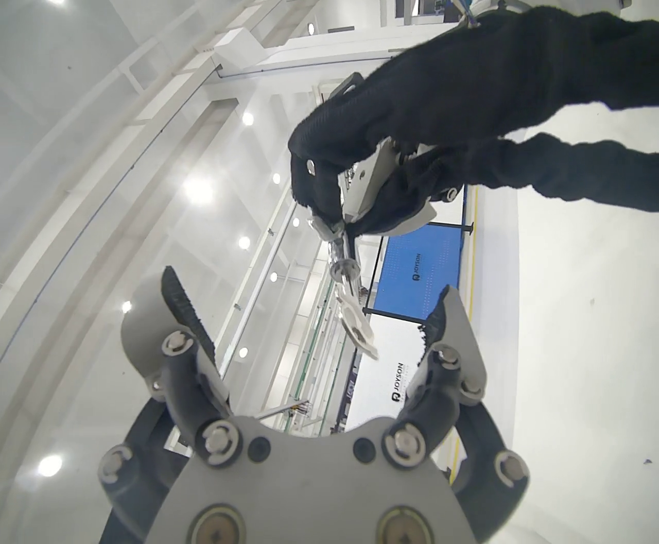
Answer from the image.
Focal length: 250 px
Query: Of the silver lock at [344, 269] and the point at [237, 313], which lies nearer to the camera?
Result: The silver lock at [344, 269] is nearer the lens.
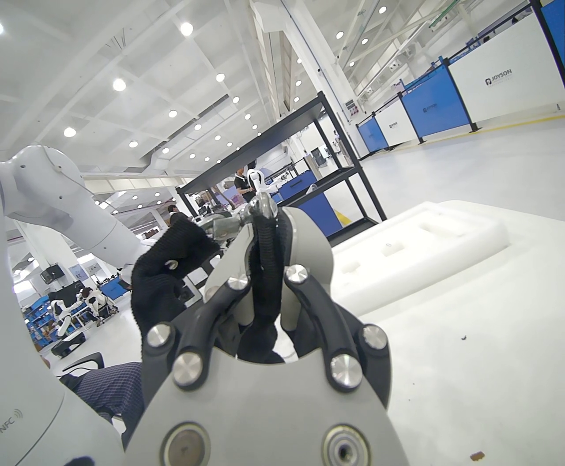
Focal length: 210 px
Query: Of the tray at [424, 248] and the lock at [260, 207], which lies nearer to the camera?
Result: The lock is nearer the lens.
